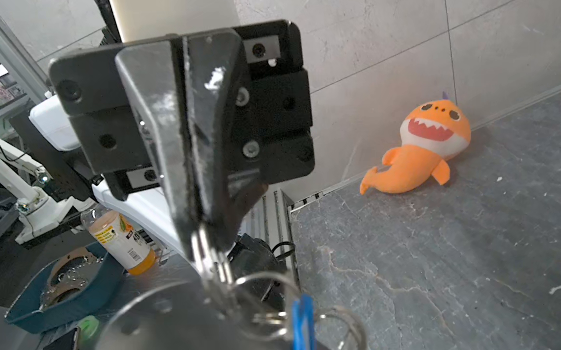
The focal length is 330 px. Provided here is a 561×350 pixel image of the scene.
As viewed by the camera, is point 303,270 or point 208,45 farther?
point 303,270

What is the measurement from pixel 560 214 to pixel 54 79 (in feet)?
1.905

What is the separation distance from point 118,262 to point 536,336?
0.763 meters

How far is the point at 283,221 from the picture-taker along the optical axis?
0.692 metres

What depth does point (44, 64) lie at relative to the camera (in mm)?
622

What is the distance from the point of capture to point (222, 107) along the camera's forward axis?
0.106 m

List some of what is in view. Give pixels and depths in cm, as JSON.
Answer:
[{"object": "blue-tagged key", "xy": [305, 339], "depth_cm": 8.4}, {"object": "orange plush toy", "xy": [423, 151], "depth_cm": 58.0}]

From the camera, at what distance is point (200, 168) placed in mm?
90

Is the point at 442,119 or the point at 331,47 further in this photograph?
the point at 331,47

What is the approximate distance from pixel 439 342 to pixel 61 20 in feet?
2.429

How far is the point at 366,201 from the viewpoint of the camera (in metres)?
0.634

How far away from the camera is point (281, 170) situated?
0.536 ft

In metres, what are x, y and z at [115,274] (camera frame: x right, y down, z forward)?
(-0.353, 0.202, 0.746)

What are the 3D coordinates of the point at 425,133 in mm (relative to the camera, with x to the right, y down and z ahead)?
(265, -70, 582)

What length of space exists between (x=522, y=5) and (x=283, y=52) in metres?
0.729

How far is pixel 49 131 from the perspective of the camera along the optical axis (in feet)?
1.362

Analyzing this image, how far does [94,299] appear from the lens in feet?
2.312
